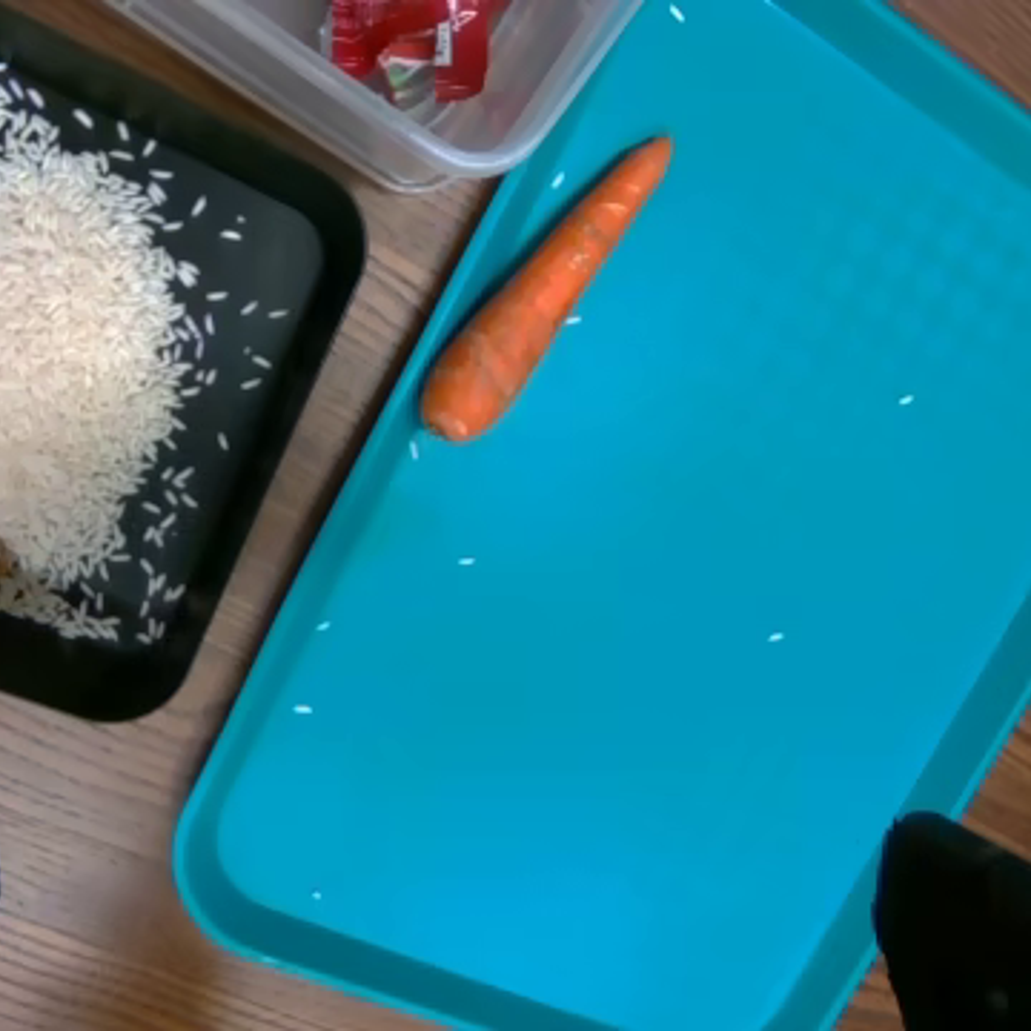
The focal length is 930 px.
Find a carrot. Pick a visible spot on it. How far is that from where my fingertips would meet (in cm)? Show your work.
Where the fingertips would meet: pixel (428, 847), depth ~ 9.5 cm
Carrot: pixel (488, 359), depth ~ 30.5 cm
Forward = object depth - fingertip depth = 30.5 - 9.5 = 21.0 cm
Right of the fingertips ~ 1.7 cm
Down from the fingertips ~ -8.6 cm
Distance = sqrt(forward**2 + right**2 + down**2) = sqrt(21.0**2 + 1.7**2 + (-8.6)**2) = 22.8 cm
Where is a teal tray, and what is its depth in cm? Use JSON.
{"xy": [674, 625], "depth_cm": 36.6}
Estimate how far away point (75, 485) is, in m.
0.312
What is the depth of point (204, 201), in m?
0.303
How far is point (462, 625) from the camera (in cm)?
34.9
